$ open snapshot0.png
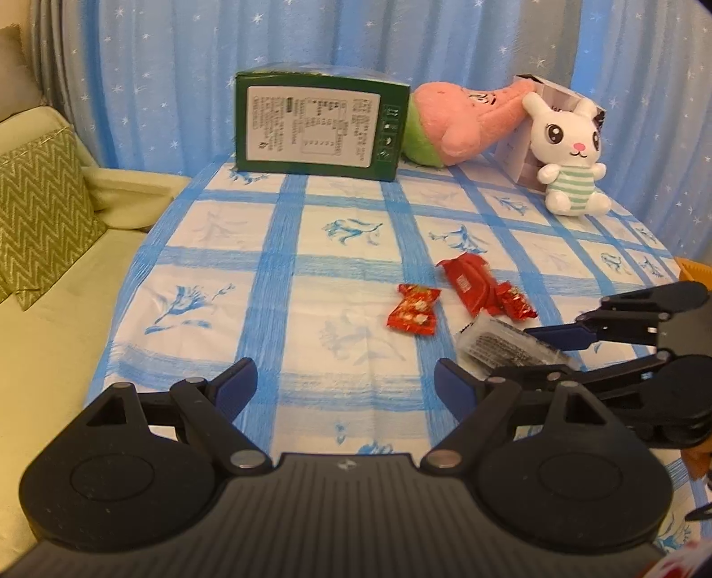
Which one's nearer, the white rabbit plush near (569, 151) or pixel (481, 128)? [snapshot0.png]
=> The white rabbit plush near (569, 151).
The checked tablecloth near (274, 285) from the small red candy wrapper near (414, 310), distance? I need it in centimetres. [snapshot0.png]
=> Approx. 10.5 centimetres.
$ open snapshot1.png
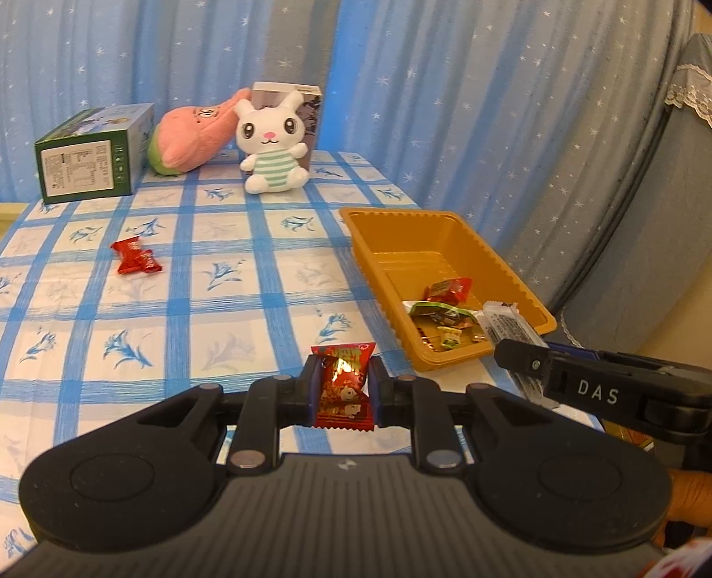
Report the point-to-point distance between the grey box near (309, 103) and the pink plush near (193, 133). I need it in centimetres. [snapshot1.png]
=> Approx. 23.3 centimetres.
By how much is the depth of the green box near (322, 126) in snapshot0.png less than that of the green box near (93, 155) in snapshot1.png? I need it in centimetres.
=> 5.7 centimetres.
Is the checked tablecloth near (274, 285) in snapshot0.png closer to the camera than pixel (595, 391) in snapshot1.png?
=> Nope.
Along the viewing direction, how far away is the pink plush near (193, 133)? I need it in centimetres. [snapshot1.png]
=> Approx. 53.9 centimetres.
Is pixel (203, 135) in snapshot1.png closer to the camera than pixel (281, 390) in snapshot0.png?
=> Nope.
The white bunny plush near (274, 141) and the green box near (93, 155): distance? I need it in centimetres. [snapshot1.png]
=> Approx. 34.1 centimetres.
